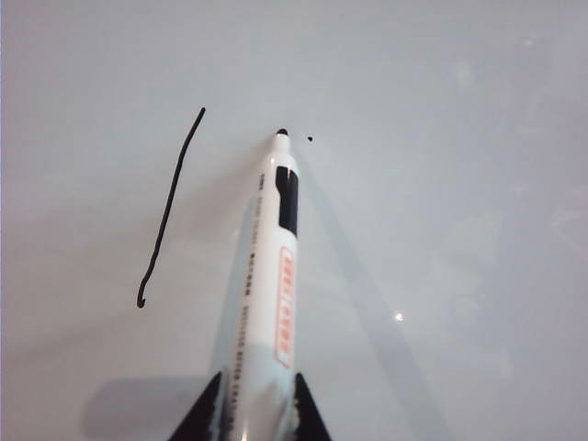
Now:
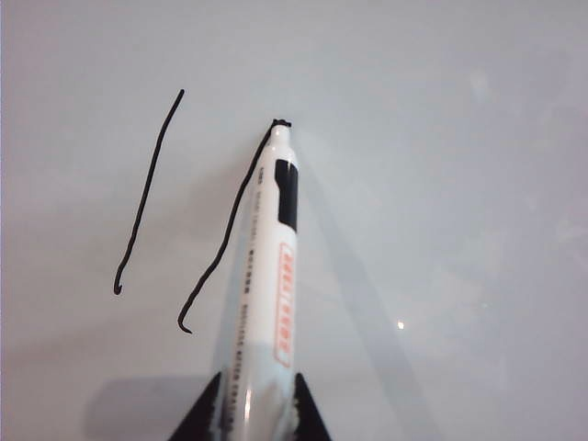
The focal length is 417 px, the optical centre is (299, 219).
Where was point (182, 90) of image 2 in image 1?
[203, 108]
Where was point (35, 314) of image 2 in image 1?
[58, 330]
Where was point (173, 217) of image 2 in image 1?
[196, 231]
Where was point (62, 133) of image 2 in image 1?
[83, 154]
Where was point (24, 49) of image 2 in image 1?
[42, 72]
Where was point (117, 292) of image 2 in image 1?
[140, 305]
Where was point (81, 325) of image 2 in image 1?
[105, 339]
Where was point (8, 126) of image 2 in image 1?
[27, 148]
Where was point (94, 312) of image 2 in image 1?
[118, 326]
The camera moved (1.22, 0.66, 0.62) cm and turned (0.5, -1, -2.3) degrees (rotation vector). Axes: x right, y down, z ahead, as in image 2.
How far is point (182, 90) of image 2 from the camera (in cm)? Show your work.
Same point in image 1: (203, 108)
Lens distortion: small
Without the rotation = (203, 108) rotated by (-0.5, 1, 2.3) degrees = (215, 109)
Parallax in x = 215 - 182 = 33 px
Pixels from centre = 215 - 299 = -84 px
Depth = (focal length · move right - pixels from centre · move ahead) / parallax = (417 · 1.22 - (-84) · 0.62) / 33 = (508.74 - (-52.08)) / 33 = 560.82 / 33 = 17.0 cm
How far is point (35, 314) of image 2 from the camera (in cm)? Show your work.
Same point in image 1: (58, 330)
Lens distortion: small
Without the rotation = (58, 330) rotated by (-0.5, 1, 2.3) degrees = (63, 323)
Parallax in x = 63 - 35 = 28 px
Pixels from centre = 63 - 299 = -236 px
Depth = (focal length · move right - pixels from centre · move ahead) / parallax = (417 · 1.22 - (-236) · 0.62) / 28 = (508.74 - (-146.32)) / 28 = 655.06 / 28 = 23.4 cm
